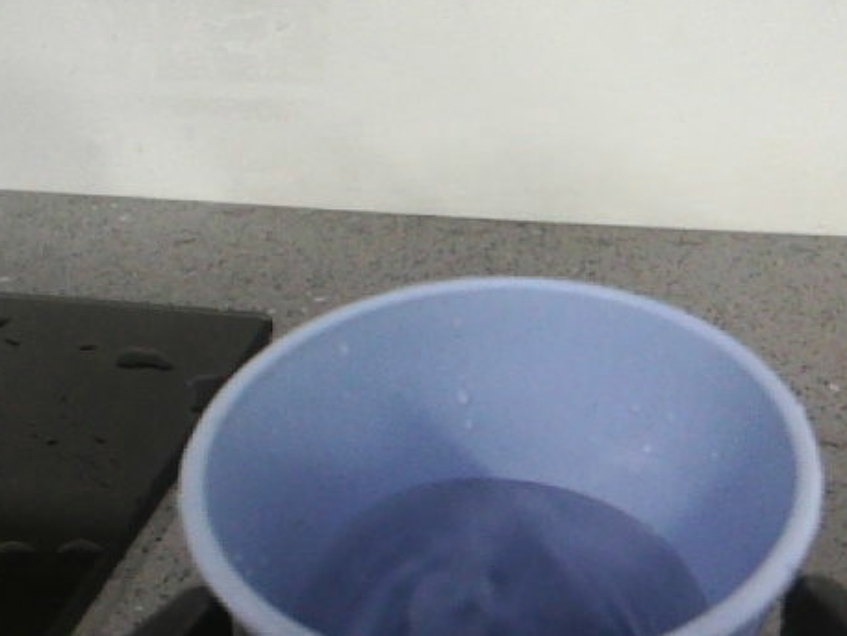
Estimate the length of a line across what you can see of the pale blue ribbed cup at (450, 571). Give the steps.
Actual size: about 5.6 cm
Opposite edges: (201, 571), (796, 571)
Size in pixels = 796 - 201 = 595 px
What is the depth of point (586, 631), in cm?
12.4
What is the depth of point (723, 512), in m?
0.115
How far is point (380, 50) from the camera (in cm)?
38.5
